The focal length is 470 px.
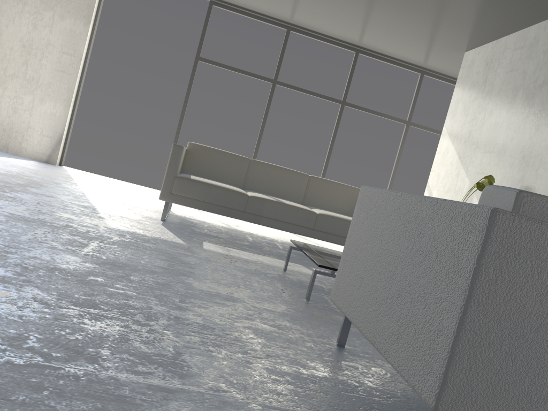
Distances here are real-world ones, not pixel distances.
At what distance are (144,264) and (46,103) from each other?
4276 millimetres

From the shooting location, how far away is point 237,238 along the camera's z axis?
3730 millimetres

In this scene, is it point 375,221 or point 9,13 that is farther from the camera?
point 9,13

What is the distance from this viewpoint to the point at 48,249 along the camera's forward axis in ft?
6.54

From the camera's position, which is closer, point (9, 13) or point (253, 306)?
point (253, 306)

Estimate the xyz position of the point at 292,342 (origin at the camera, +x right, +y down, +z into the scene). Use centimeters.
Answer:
(7, 48, 165)

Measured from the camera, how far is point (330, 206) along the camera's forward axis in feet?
14.5

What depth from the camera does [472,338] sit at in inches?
38.0

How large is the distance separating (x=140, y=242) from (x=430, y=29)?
13.2ft

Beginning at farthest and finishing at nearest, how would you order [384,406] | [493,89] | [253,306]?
1. [493,89]
2. [253,306]
3. [384,406]

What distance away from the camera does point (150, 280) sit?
1.94 metres

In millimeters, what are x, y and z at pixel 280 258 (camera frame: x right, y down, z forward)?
(47, 375, 3346)

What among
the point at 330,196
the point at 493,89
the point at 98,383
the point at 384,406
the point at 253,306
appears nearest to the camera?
the point at 98,383

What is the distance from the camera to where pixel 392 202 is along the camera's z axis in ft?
4.68

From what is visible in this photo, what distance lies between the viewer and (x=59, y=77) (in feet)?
18.4

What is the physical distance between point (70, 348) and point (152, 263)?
3.53 feet

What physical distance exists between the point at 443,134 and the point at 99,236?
13.9ft

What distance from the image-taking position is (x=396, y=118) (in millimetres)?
6458

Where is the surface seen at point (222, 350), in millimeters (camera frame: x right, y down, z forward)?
(-154, 431, 1413)

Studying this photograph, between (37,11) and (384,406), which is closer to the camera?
(384,406)

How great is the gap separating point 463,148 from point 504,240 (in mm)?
4328

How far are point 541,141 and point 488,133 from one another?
765 millimetres

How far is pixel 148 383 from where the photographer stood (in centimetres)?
110
